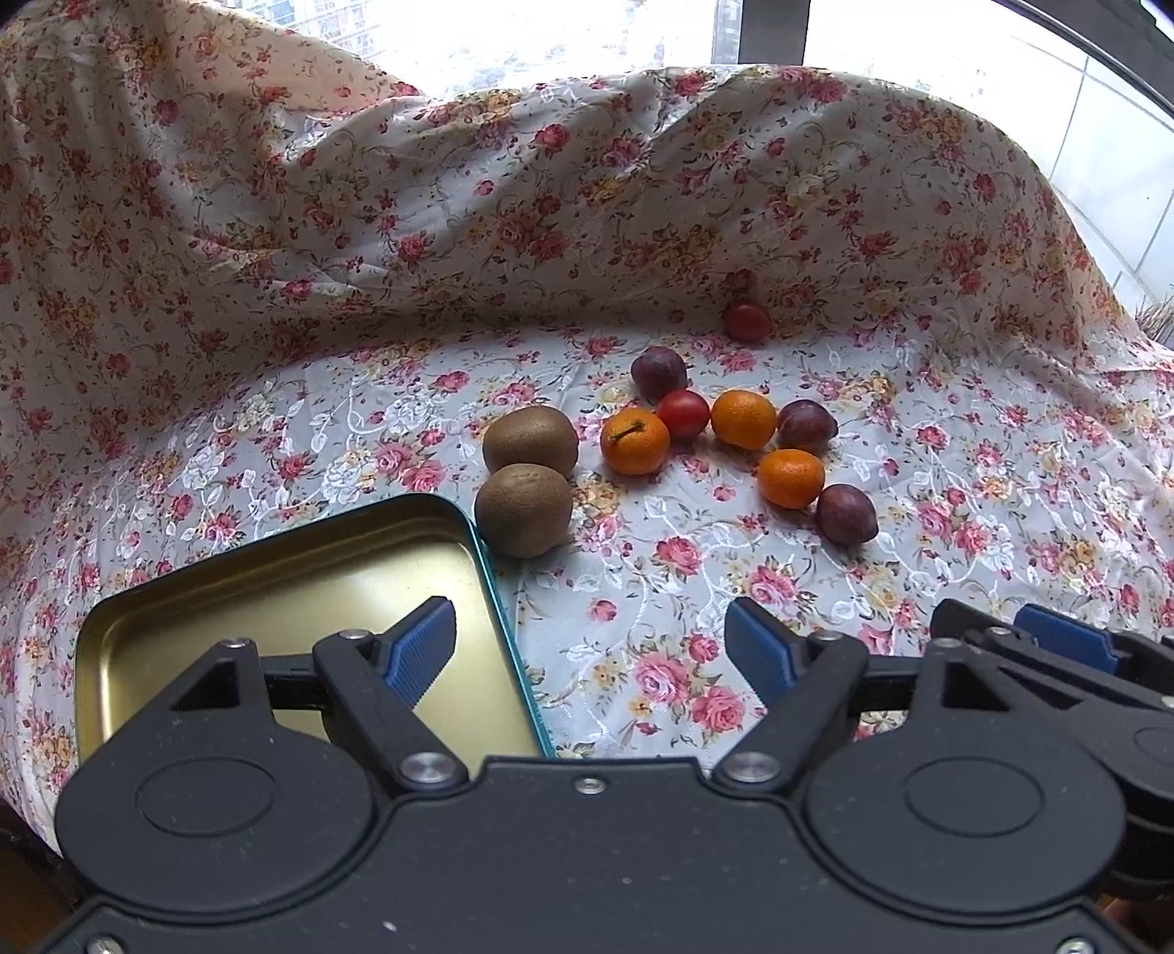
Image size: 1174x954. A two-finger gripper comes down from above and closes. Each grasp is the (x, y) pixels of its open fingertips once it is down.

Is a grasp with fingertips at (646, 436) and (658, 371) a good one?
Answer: No

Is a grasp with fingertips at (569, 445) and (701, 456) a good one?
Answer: Yes

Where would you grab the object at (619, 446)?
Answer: [[584, 447], [685, 453]]

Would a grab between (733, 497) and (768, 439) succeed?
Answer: No

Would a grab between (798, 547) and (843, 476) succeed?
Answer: Yes

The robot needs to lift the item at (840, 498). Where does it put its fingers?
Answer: [[787, 542], [831, 464]]

